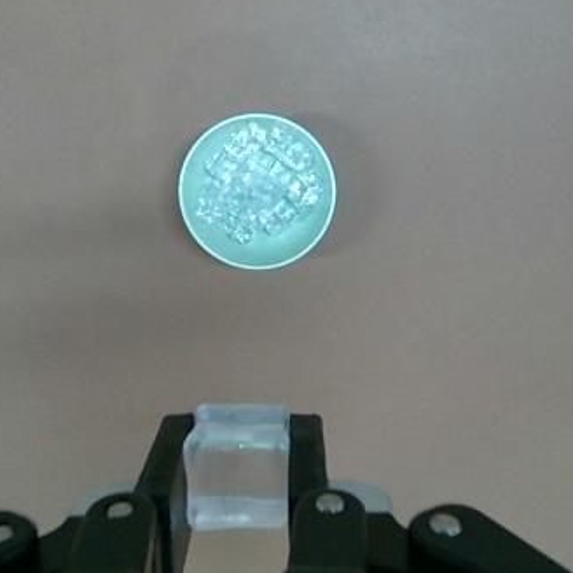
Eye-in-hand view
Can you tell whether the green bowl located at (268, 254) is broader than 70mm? yes
